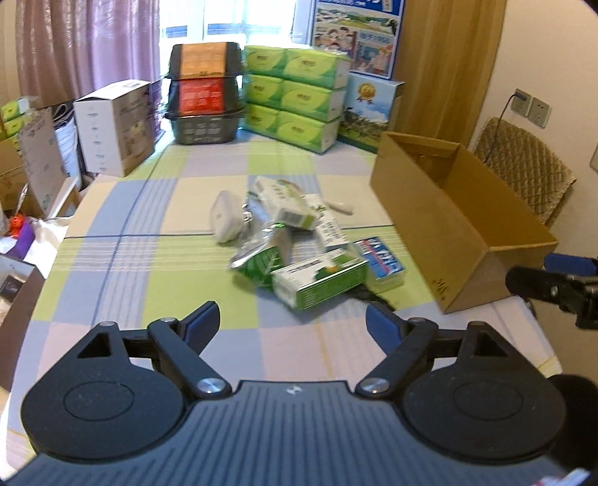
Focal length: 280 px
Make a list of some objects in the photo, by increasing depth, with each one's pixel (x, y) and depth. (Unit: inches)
open cardboard box: [463, 228], 11.9 in
green and white box: [304, 285], 12.0 in
white soap bar: [226, 212], 15.3 in
green and white box: [282, 200], 16.2 in
white soap bar: [329, 233], 16.4 in
white cardboard box: [114, 121], 16.9 in
black plastic food container: [187, 61], 19.7 in
green tissue pack: [329, 70], 20.7 in
green and white box: [329, 70], 20.7 in
colorful wall poster: [367, 31], 21.2 in
green and white box: [320, 103], 23.0 in
green and white box: [263, 60], 23.0 in
black plastic food container: [207, 129], 24.3 in
green and white box: [267, 91], 24.8 in
blue box: [371, 105], 25.0 in
green and white box: [316, 136], 25.0 in
green and white box: [257, 119], 27.2 in

